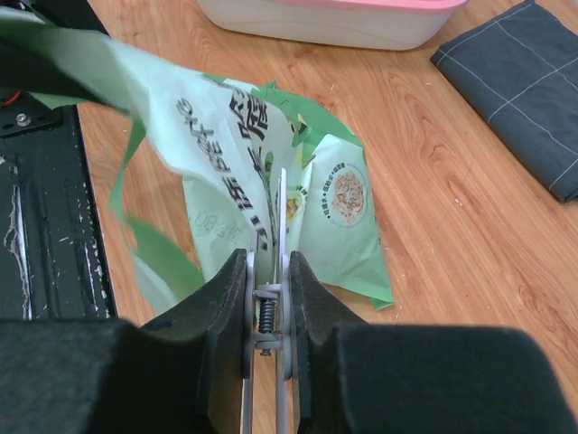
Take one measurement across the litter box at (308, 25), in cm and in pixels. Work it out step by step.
Real span ≈ 27.4 cm
Edges: (219, 25), (442, 25)
Span in the image = 442 - 219 = 223 px
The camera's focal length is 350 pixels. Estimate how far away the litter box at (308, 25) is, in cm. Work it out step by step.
Depth = focal length · real span / span in the image = 350 · 27.4 / 223 = 43.0 cm
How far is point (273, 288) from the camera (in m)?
0.14
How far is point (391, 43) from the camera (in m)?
0.44
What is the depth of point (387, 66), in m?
0.45
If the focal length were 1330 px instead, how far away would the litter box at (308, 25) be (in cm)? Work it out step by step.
Depth = focal length · real span / span in the image = 1330 · 27.4 / 223 = 163.4 cm
